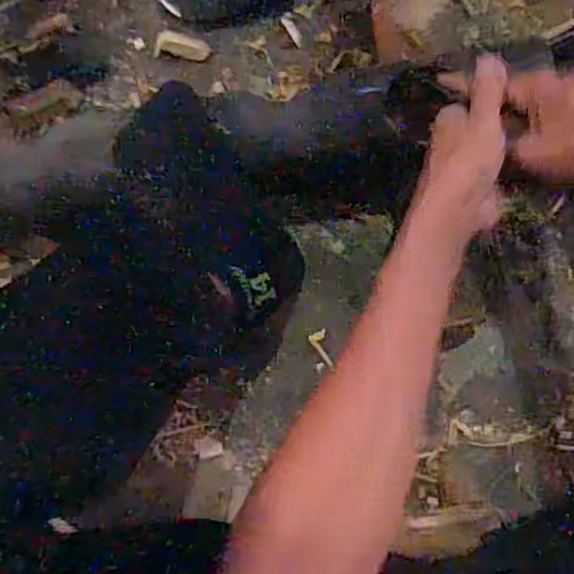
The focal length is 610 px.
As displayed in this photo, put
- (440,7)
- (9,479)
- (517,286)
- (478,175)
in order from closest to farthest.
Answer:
1. (478,175)
2. (9,479)
3. (440,7)
4. (517,286)

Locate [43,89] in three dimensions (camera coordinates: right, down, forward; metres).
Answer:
(-0.214, -0.175, 0.551)

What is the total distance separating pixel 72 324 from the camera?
504 mm

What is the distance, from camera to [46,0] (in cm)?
53.3

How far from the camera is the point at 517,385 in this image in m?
0.61

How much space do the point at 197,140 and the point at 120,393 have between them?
230mm

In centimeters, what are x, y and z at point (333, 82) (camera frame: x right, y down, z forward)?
(4.3, -18.9, 55.5)

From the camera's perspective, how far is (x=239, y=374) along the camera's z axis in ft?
1.90

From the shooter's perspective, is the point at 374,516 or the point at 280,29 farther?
the point at 280,29

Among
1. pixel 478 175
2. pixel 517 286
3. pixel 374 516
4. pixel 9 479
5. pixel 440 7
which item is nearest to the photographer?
pixel 374 516

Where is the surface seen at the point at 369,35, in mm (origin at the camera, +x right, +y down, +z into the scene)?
(75, -228, 539)

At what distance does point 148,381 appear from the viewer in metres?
0.54

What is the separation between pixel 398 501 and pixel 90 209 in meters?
0.36

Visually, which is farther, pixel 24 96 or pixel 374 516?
pixel 24 96

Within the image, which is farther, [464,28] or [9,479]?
[464,28]

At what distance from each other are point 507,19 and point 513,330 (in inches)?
11.64

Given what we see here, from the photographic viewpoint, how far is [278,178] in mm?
575

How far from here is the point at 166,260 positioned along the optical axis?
0.55 meters

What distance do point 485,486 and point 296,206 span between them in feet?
1.11

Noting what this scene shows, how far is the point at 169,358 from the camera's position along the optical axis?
549 millimetres

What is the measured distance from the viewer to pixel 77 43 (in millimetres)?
542

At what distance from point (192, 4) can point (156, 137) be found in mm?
121

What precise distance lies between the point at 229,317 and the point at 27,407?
0.599 feet
